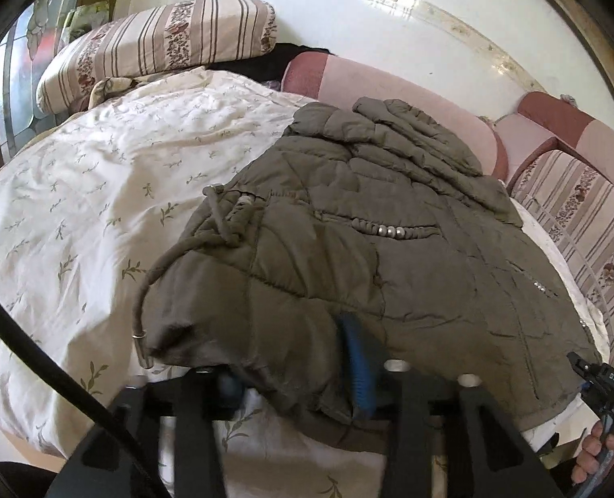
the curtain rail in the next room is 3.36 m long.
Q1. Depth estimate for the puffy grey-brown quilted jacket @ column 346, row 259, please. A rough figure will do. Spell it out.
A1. one hundred fifty-nine millimetres

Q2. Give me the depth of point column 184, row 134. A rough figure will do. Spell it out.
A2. three hundred two millimetres

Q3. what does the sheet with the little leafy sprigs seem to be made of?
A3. thin woven fabric, maybe cotton

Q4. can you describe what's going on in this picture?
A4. a puffy grey-brown jacket is spread out on a pale sheet with a leafy sprig pattern, with striped cushions and pinkish padded backs behind it. blurry dark gripper parts are in the foreground, and part of a hand and another dark device show at the right edge.

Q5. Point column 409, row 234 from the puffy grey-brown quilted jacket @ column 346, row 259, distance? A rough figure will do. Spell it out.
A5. eighty-eight millimetres

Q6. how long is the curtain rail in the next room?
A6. the curtain rail in the next room is 3.36 m long.

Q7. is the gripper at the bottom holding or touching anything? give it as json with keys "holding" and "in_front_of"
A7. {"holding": "unclear", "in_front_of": "near edge of the grey-brown jacket"}

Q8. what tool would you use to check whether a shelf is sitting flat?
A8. a spirit level

